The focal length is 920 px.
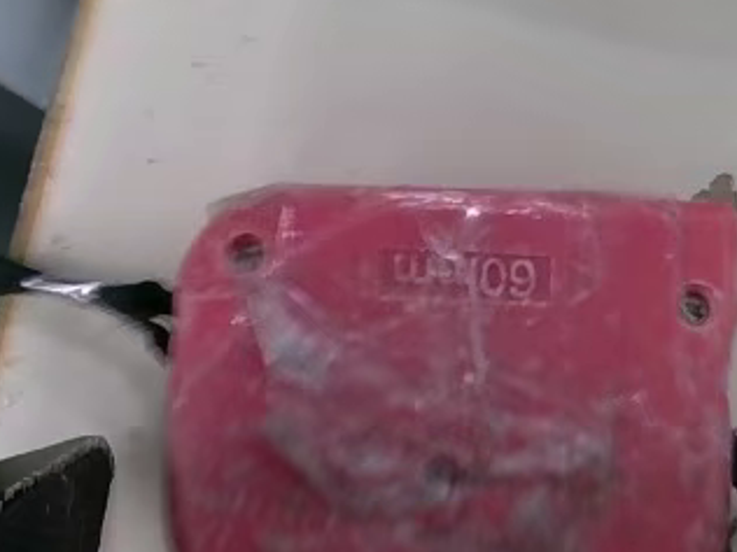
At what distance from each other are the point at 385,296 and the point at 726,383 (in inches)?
1.33

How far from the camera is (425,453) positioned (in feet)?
0.27

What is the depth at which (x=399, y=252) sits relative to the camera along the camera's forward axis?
0.09 metres

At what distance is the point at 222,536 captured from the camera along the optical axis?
8.1cm

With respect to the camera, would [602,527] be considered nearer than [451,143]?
Yes

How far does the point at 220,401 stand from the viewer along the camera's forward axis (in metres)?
0.09

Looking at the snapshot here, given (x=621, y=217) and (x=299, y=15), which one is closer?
(x=621, y=217)

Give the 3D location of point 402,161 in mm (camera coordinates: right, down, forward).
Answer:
(4, -13, 110)

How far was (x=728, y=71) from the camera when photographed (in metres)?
0.11

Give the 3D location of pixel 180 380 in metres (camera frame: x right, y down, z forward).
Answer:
(-0.018, 0.010, 0.086)

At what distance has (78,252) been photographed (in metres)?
0.10

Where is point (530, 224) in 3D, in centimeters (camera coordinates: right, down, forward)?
(1.6, -0.5, 9.0)

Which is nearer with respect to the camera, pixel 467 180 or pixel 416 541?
pixel 416 541

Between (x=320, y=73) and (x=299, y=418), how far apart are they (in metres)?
0.05

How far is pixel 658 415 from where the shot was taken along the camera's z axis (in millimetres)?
86

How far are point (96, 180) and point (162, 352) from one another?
2.1cm

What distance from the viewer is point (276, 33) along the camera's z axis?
112mm

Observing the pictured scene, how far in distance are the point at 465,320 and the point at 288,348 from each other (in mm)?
17

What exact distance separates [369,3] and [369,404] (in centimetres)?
5.2

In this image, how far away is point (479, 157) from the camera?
111mm

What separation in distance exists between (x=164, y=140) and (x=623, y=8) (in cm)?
5.7
